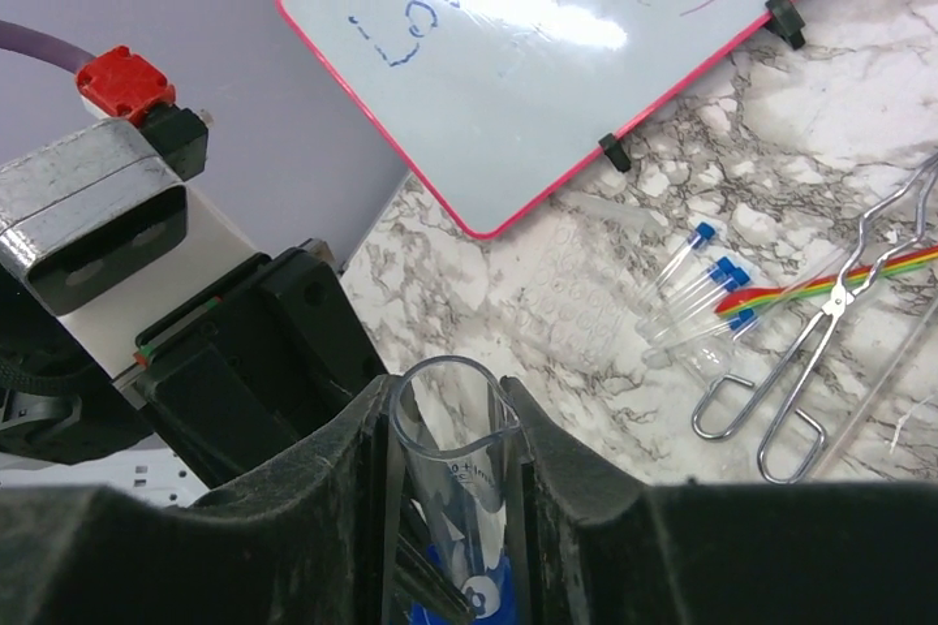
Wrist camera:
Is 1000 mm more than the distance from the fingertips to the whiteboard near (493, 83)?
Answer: yes
